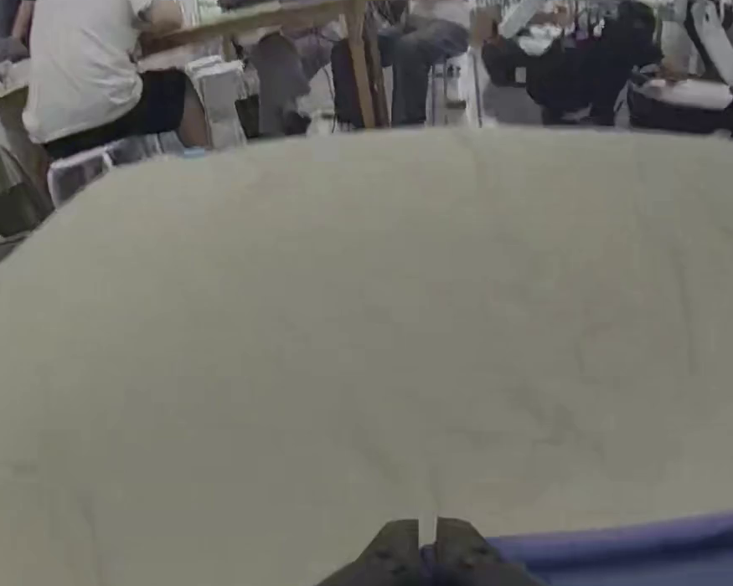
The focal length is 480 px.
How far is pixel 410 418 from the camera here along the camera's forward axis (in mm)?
332

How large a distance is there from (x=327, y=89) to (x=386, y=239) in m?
1.969

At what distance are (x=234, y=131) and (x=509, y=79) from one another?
78.41 inches

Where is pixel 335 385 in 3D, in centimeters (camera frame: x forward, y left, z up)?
(36.9, 2.5, -7.2)

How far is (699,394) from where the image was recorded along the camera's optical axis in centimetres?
30.1

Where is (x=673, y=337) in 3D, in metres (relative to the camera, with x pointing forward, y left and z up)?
(0.355, -0.265, -0.036)

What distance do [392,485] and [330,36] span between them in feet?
7.739

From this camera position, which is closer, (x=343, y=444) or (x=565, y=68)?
(x=343, y=444)

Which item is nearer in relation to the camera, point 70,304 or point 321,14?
point 70,304

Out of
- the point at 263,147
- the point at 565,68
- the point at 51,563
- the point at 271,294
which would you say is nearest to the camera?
the point at 51,563

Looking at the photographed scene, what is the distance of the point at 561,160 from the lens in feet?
2.305

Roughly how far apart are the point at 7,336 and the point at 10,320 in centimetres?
4.4

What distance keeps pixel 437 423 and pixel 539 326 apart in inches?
5.34

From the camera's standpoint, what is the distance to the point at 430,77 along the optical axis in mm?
1878

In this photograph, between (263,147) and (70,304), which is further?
(263,147)

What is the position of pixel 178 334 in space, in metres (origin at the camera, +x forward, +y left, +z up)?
(0.454, 0.188, -0.039)

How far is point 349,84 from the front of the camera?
2.184 meters

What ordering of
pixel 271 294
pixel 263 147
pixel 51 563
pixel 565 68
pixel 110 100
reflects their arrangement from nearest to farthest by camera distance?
pixel 51 563
pixel 271 294
pixel 263 147
pixel 110 100
pixel 565 68

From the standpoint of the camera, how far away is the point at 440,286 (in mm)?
459

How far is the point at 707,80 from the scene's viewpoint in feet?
6.250

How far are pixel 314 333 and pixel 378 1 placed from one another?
1.485 m

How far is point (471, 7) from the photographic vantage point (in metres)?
1.945

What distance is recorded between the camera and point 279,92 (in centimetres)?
214.0
